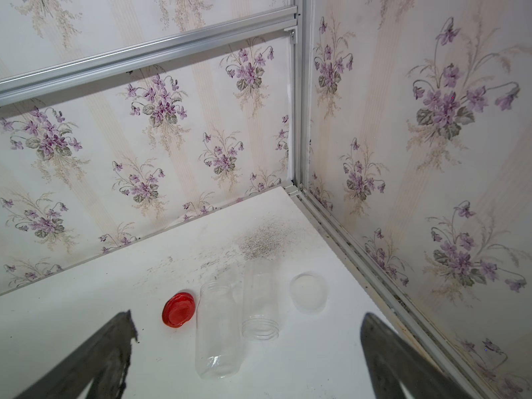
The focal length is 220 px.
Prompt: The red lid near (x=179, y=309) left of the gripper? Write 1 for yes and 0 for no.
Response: 1

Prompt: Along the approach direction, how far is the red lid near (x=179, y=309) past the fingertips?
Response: 0.246 m.

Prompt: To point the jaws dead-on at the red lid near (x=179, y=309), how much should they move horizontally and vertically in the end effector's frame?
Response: Left: 0.135 m / down: 0.301 m.

